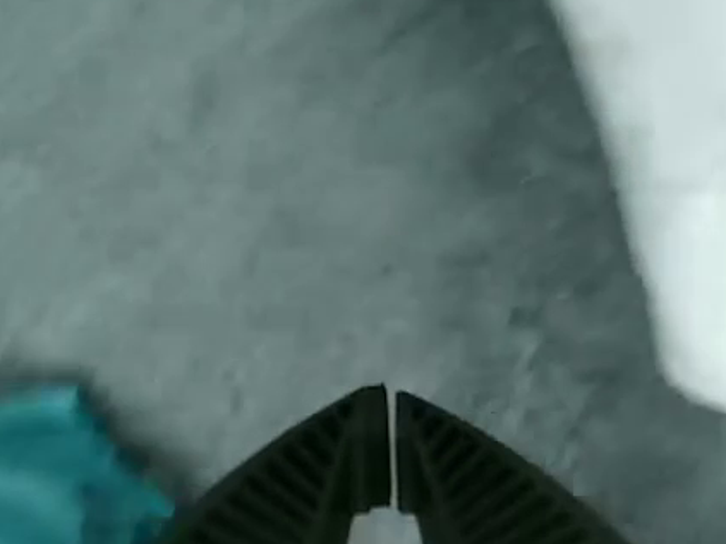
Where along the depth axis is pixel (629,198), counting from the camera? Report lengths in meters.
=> About 0.240 meters from the camera.
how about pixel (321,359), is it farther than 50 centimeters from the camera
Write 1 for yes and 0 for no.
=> 0
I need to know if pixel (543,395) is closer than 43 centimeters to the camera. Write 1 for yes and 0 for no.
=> 1
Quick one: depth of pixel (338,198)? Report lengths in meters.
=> 0.255 meters from the camera.
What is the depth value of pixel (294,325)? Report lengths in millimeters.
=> Its depth is about 262 millimeters.
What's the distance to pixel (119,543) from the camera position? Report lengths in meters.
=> Approximately 0.244 meters.
